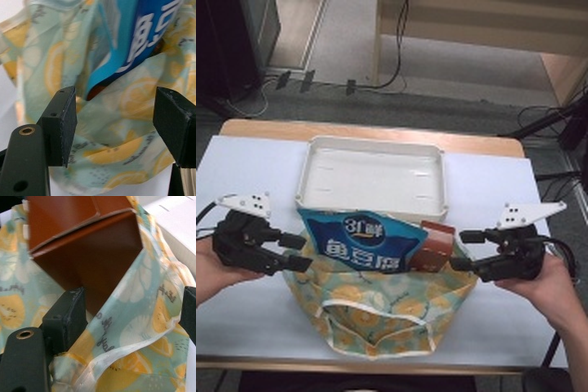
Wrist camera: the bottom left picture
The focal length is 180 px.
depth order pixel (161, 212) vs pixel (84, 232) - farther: pixel (161, 212)
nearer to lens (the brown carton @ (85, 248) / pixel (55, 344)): pixel (55, 344)
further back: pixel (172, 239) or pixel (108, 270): pixel (172, 239)
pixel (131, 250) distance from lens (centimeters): 8.8
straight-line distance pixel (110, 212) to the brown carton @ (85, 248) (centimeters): 2.4
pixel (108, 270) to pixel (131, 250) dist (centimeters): 1.7
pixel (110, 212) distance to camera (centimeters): 9.2
